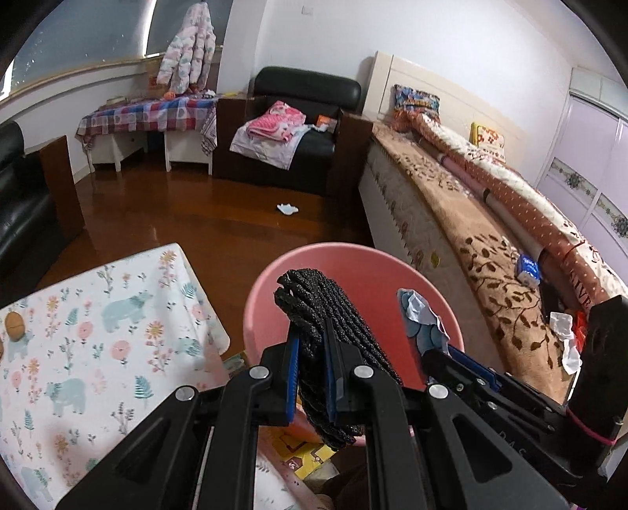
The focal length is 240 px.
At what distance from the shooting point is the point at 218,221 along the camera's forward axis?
1.127 metres

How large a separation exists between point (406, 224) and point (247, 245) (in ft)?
2.189

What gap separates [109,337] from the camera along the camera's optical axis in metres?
0.170

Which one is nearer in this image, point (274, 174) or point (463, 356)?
point (463, 356)

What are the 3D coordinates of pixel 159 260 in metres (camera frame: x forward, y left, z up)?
(0.244, 0.179, 0.007)

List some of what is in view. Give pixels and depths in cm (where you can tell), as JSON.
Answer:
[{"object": "wood floor", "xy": [220, 220], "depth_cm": 113.6}, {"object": "bed", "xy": [471, 220], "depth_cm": 51.6}, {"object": "floral cloth", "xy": [98, 334]}, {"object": "folded black mesh net", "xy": [322, 314]}, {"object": "black armchair", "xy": [306, 114], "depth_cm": 142.9}]

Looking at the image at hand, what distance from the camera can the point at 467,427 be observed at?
0.154ft

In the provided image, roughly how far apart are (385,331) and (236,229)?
94.3 centimetres

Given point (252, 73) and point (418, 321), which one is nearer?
point (418, 321)

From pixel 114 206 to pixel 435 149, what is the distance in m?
1.826

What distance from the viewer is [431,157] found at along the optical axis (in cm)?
98.9

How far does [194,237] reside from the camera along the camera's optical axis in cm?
101.4

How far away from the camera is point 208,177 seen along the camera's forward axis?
1.431 m

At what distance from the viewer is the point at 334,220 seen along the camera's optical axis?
4.233 ft

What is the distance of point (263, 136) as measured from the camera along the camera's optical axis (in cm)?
116.6

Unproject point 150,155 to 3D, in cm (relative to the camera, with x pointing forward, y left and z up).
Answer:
(159.5, 139.8, 95.5)

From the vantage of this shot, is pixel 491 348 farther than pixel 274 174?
No

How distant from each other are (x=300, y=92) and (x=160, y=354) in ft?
5.940
